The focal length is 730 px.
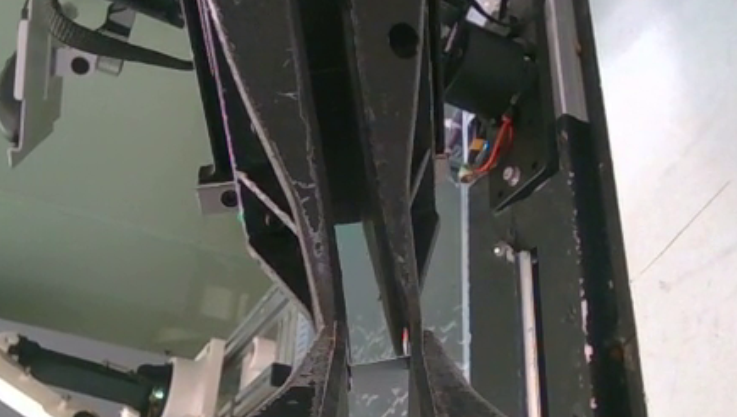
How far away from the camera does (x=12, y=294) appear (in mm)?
2016

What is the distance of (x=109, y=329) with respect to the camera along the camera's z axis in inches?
84.45

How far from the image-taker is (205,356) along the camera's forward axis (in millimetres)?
1133

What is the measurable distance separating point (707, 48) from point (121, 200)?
5.208ft

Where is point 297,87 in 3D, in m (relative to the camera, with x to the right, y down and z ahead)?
(-0.017, -0.029, 0.177)

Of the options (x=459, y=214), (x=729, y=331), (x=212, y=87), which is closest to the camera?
(x=212, y=87)

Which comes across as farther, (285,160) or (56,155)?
(56,155)

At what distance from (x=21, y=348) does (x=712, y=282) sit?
0.948 m

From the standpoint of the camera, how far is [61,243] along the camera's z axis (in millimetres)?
1881

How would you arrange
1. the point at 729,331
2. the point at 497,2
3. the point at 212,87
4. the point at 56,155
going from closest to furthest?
the point at 212,87 < the point at 729,331 < the point at 497,2 < the point at 56,155

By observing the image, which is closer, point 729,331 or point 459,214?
point 729,331

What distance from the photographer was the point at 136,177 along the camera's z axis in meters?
1.722

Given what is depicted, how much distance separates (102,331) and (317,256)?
2.164 m

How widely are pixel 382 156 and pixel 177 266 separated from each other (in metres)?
1.860

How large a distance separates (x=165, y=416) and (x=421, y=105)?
1.000 m

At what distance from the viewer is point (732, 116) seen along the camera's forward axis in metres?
0.371

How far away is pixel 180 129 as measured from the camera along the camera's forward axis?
1629 mm

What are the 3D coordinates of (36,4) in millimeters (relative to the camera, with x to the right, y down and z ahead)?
(-353, -216, 797)

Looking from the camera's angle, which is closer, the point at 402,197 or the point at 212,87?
the point at 402,197

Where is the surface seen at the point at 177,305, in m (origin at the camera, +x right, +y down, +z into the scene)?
(-0.541, 0.277, 2.071)

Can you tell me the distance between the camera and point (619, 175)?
43.9 centimetres

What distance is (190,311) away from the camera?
2088 millimetres

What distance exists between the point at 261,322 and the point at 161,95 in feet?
2.420
